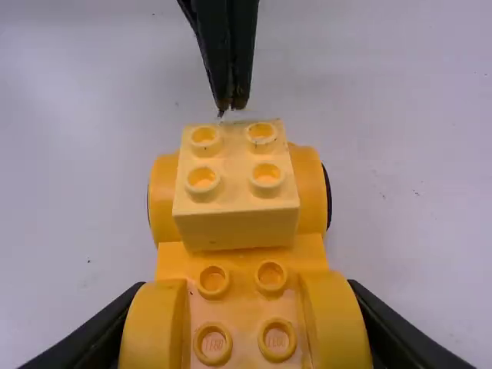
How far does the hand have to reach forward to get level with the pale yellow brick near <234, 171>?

About 0.7 cm.

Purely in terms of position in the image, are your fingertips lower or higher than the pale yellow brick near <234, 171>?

Lower.

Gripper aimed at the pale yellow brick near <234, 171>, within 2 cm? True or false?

false

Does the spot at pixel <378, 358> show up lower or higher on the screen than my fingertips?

Lower.

